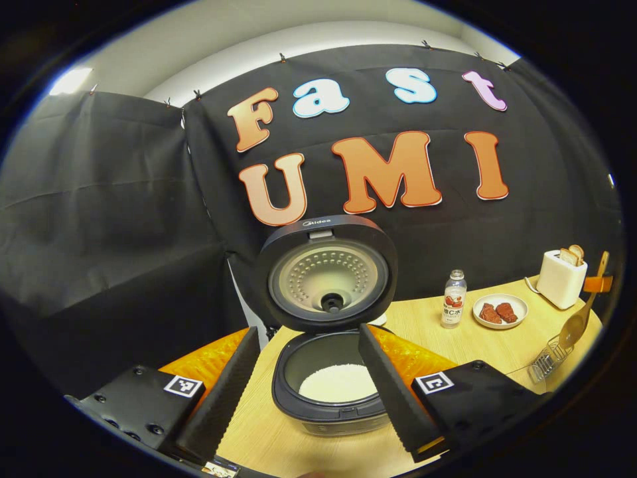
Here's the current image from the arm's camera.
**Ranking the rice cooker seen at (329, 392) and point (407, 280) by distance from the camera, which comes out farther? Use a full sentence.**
Of the two, the rice cooker seen at (329, 392) and point (407, 280), the farther is point (407, 280).

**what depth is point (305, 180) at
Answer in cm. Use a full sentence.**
Point (305, 180) has a depth from the camera of 78.7 cm.

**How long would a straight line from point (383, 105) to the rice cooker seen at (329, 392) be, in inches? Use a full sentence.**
Going straight from point (383, 105) to the rice cooker seen at (329, 392) covers 38.8 in.

